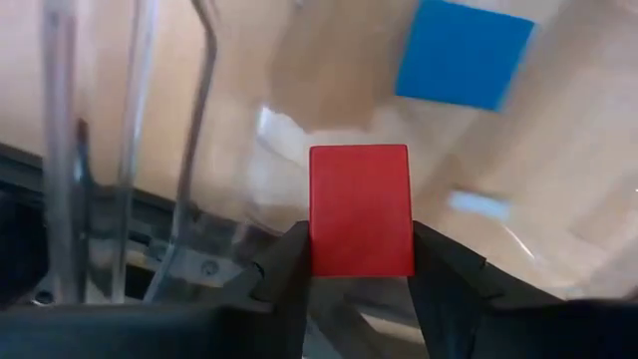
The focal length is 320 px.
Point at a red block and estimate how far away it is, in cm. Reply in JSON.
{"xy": [362, 240], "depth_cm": 8.8}
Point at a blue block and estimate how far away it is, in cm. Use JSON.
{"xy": [444, 59], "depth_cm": 12.6}
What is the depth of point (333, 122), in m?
0.141
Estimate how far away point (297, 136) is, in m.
0.143
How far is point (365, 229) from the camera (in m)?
0.089
